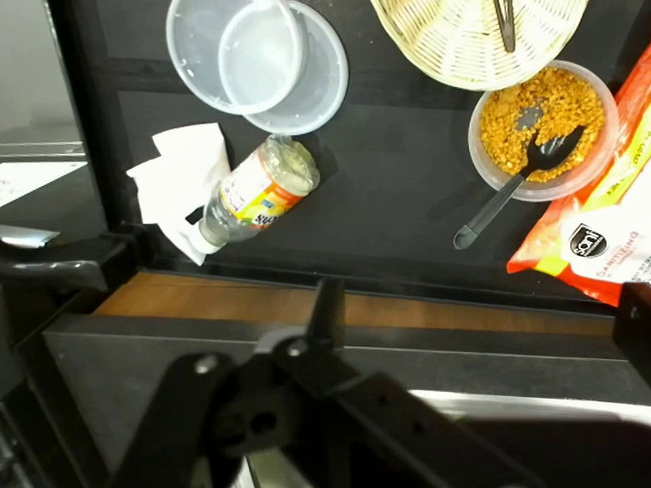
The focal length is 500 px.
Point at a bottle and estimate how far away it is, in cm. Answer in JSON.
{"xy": [277, 177], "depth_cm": 43.3}
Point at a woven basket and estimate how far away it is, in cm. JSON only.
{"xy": [445, 32], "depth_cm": 39.5}
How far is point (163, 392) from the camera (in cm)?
9.6
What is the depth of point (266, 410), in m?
0.112
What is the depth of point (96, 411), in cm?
65.9
